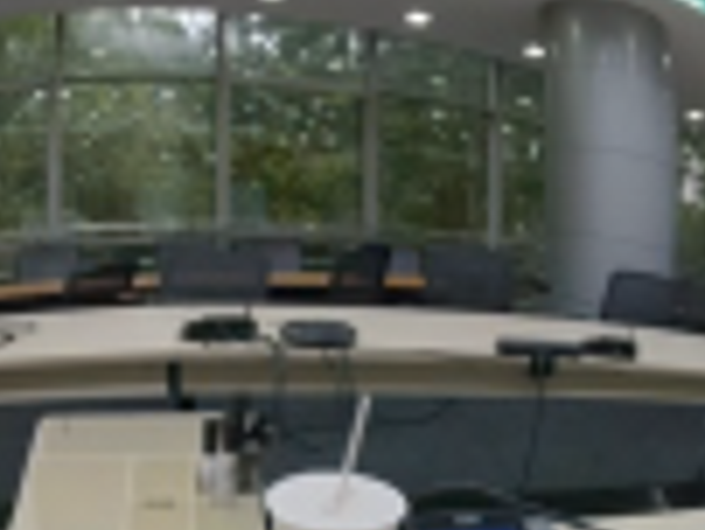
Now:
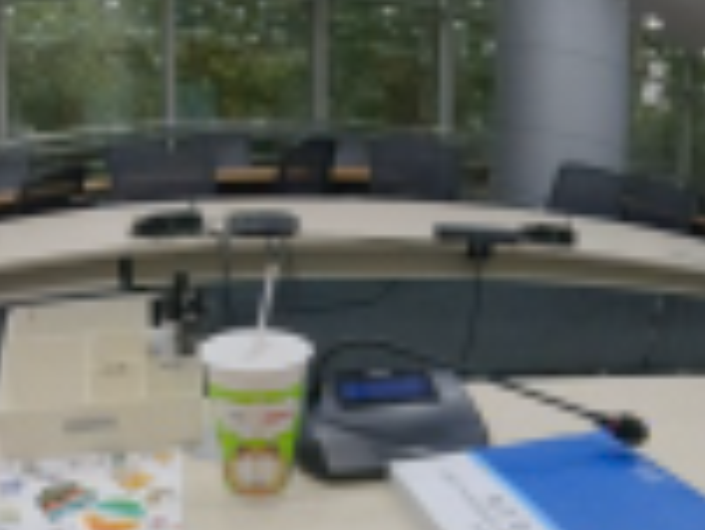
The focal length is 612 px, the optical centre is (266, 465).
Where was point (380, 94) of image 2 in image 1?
[428, 199]
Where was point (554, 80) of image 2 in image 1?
[605, 182]
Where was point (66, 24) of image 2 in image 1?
[121, 114]
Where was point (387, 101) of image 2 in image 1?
[435, 206]
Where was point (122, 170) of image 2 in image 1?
[172, 269]
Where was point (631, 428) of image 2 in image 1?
out of view
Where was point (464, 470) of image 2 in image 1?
out of view
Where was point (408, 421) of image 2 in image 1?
out of view
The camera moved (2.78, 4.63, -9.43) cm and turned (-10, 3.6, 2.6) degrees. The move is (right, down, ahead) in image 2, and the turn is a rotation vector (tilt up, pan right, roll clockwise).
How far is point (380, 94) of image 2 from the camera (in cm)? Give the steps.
Same point in image 1: (428, 199)
Lens distortion: too large to triangulate
Depth by eye ~ 479.9 cm
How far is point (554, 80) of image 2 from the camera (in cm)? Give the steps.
Same point in image 1: (605, 182)
Lens distortion: too large to triangulate
Depth by eye ~ 303.0 cm
